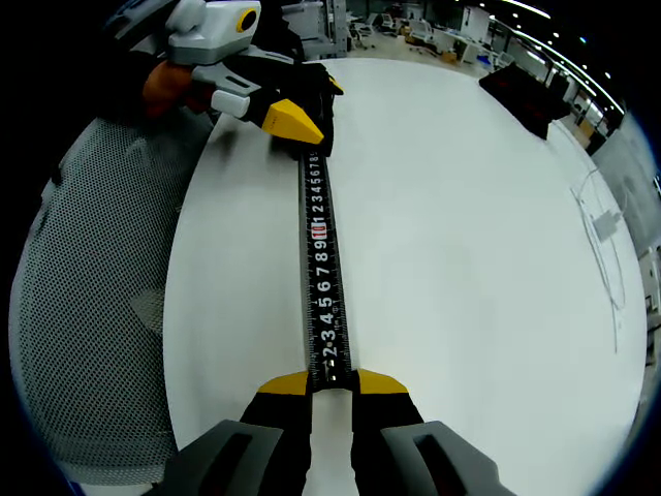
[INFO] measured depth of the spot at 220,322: 14 centimetres
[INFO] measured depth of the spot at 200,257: 16 centimetres
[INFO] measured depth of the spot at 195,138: 23 centimetres
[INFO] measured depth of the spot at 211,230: 17 centimetres
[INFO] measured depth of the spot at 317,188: 16 centimetres
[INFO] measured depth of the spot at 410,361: 12 centimetres
